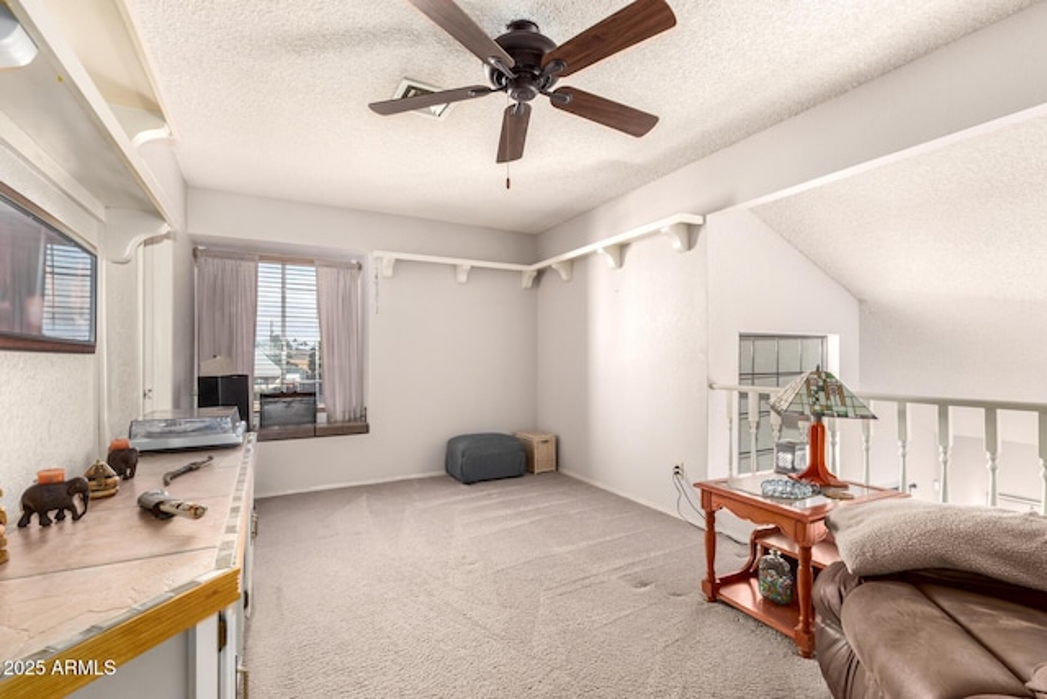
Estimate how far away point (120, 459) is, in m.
1.451
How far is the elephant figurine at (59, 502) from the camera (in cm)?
101.1
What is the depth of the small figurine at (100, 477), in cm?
125.3
